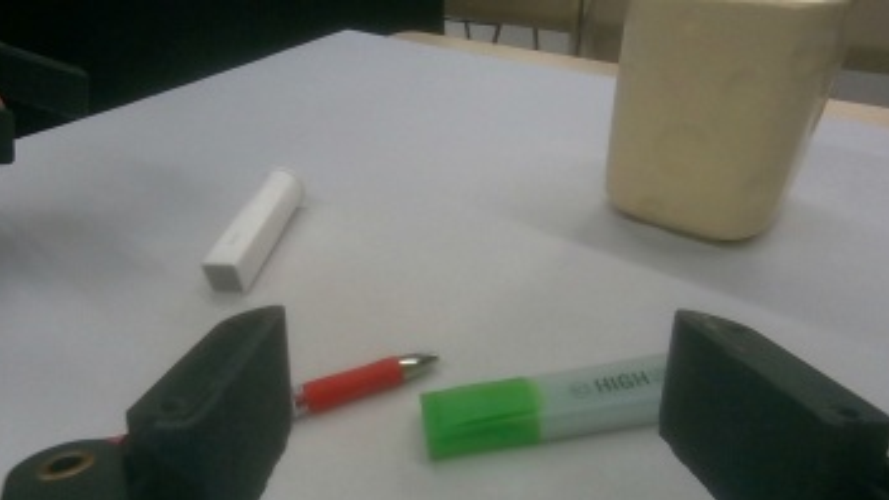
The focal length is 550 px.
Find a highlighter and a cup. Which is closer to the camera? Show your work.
Highlighter: at (521, 410), depth ≈ 18.7 cm
Cup: at (728, 61), depth ≈ 22.5 cm
Depths: 18.7 < 22.5
Answer: highlighter
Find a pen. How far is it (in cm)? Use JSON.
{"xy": [347, 385], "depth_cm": 21.1}
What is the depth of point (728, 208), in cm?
26.0
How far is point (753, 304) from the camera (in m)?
0.24
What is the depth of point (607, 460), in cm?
18.7
